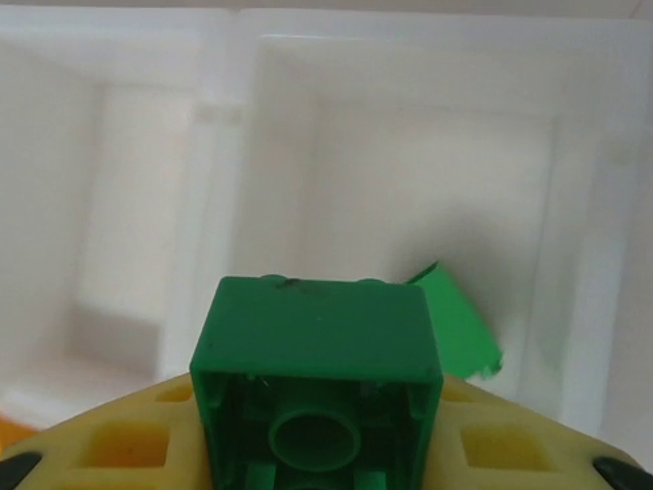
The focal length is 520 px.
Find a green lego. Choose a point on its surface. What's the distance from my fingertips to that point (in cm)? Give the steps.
Where the fingertips would meet: at (316, 397), depth ≈ 9.4 cm
Green lego: at (318, 377), depth ≈ 6.9 cm
Ahead = object depth - fingertip depth = 6.9 - 9.4 = -2.5 cm
Right of the fingertips ≈ 0.0 cm
Down from the fingertips ≈ -1.1 cm
Straight-line distance = √(ahead² + right² + down²) = √((-2.5)² + 0.0² + (-1.1)²) = 2.7 cm
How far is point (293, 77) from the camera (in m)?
0.194
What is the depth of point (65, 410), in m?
0.223
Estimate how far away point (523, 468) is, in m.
0.068
